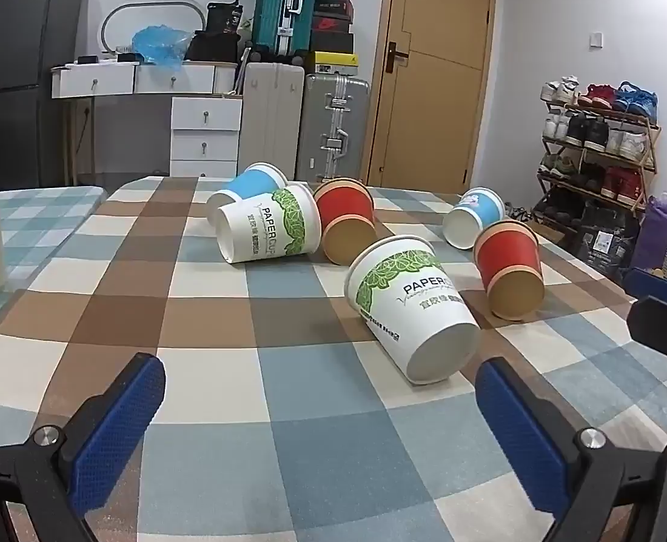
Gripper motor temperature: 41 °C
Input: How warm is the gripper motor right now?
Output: 41 °C
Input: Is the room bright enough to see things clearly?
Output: Yes, the room is evenly lit and most things are easy to make out.
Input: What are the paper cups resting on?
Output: A table with a checked cloth
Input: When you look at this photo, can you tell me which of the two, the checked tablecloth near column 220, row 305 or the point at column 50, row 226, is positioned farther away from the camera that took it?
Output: the point at column 50, row 226
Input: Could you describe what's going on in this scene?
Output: Several paper cups in white, red and blue are scattered on a table in front of a gripper with blue pads. Behind the table are suitcases, a white chest of drawers and a closed wooden door. A rack full of shoes stands against the wall on the right.
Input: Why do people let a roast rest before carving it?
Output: Resting helps the meat hold on to its juices when it is cut.
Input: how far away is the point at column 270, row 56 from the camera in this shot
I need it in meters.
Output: approx. 1.718 m
